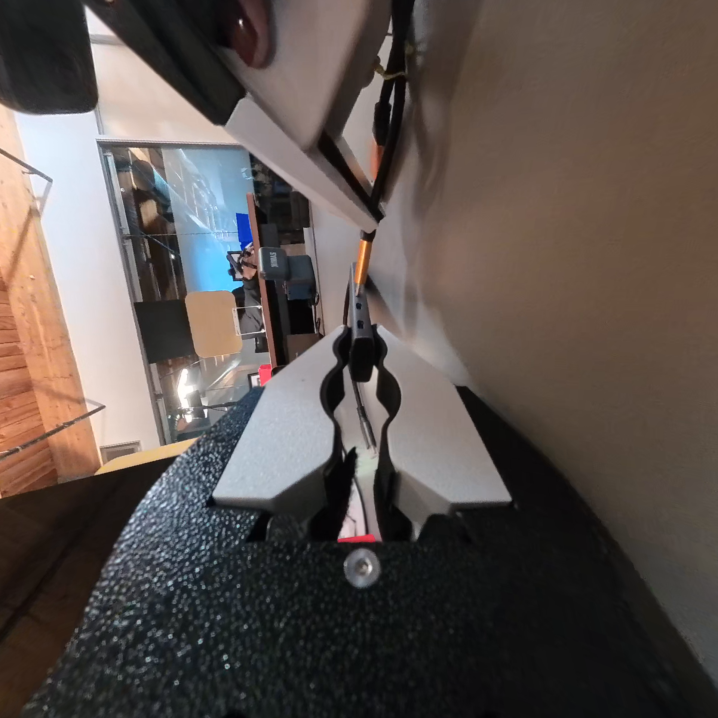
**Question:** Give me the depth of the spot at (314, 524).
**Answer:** around 24.0 cm

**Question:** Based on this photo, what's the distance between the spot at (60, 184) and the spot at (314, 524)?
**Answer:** around 455.9 cm

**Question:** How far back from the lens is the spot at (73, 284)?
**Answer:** around 320.5 cm

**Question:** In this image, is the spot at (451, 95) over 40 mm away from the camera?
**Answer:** yes

